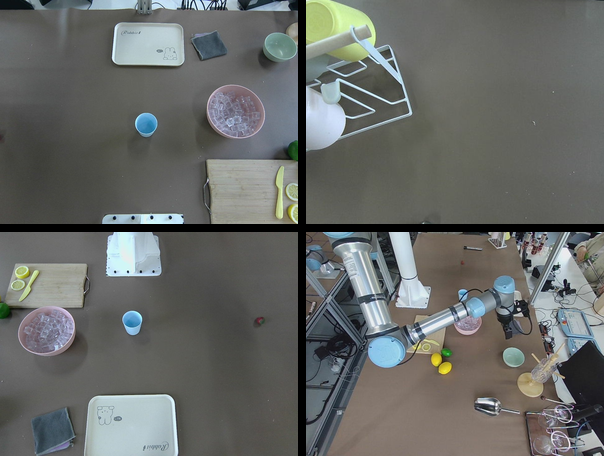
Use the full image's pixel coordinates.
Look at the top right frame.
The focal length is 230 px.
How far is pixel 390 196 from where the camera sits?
38.9cm

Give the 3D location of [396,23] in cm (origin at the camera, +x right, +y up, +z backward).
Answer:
(-10.8, 16.4, -43.7)

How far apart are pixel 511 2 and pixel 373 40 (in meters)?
0.258

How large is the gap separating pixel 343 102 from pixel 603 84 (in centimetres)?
45.5

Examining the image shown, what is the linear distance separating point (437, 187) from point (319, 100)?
22.2cm

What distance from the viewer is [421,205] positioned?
385 millimetres

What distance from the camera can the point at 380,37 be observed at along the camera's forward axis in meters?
0.434

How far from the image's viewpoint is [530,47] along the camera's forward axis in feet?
1.375

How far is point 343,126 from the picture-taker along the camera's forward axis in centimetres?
33.1

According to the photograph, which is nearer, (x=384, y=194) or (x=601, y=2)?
(x=384, y=194)

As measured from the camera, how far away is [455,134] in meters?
0.401

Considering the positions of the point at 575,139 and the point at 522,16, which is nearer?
the point at 575,139

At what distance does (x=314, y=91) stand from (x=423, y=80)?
18.2cm

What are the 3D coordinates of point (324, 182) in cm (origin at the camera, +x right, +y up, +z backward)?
(-22.2, -12.0, -39.7)

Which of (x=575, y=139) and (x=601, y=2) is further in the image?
(x=601, y=2)

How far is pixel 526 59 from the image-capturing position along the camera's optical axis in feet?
1.365

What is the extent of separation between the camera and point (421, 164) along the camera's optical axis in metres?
0.396
